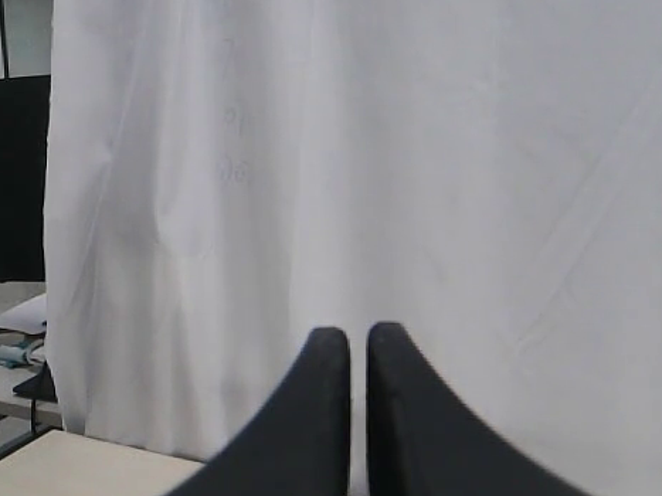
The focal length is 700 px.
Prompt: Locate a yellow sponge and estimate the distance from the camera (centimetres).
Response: no yellow sponge visible

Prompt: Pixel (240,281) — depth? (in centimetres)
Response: about 89.7 centimetres

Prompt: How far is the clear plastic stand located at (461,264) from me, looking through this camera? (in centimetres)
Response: no clear plastic stand in view

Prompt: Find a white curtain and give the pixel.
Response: (445,114)

